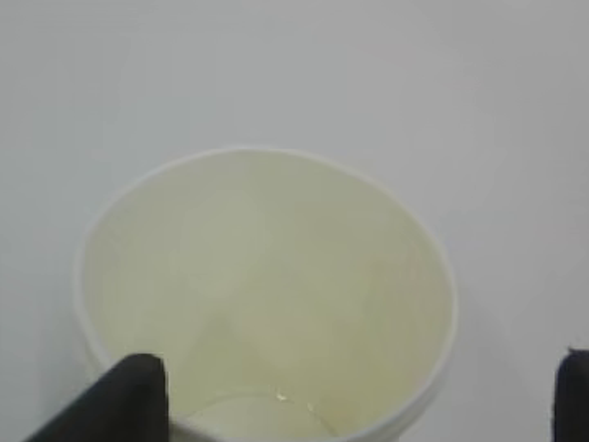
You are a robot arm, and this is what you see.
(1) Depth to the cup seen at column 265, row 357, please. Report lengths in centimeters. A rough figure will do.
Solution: 21 cm or so.
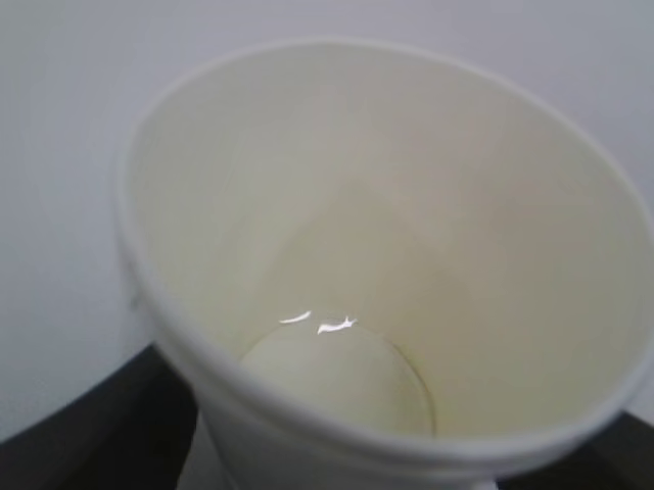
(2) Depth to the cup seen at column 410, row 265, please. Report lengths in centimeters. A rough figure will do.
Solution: 11 cm or so.
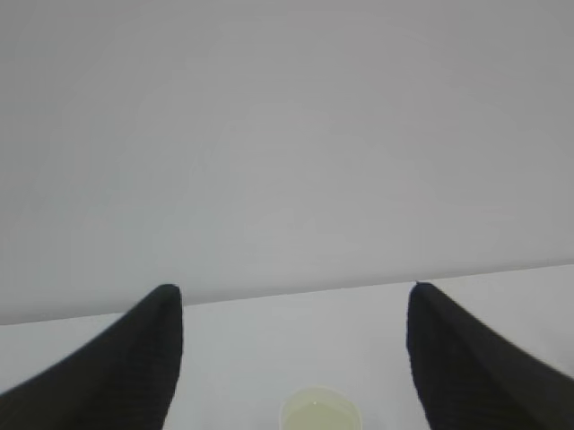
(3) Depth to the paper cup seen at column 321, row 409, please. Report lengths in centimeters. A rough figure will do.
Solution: 36 cm or so.
